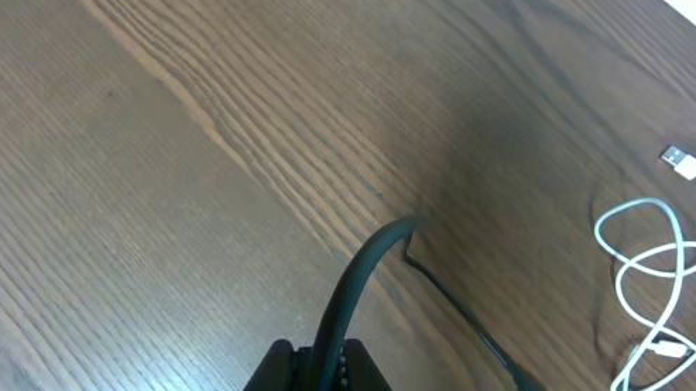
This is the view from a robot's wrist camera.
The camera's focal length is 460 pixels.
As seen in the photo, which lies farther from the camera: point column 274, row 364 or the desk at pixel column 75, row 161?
the desk at pixel column 75, row 161
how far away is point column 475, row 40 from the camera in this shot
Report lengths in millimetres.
370 mm
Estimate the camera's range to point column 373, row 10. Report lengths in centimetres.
36.7 cm
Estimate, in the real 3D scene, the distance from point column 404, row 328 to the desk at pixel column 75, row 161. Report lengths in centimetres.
25.5 cm
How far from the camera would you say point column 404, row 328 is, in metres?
0.308 m
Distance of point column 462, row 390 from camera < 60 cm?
yes
